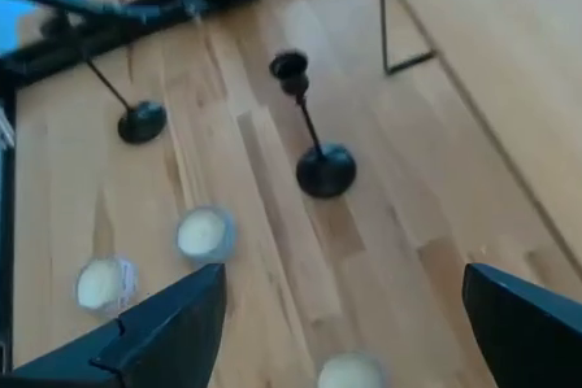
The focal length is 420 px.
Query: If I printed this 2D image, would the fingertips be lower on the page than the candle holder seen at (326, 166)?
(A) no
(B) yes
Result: (B) yes
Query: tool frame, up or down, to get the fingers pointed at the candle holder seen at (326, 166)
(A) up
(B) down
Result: (B) down
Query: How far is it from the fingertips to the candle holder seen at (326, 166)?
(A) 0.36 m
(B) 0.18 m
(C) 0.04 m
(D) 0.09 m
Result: (A) 0.36 m
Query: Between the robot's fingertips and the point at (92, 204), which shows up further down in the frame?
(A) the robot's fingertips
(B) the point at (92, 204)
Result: (A) the robot's fingertips
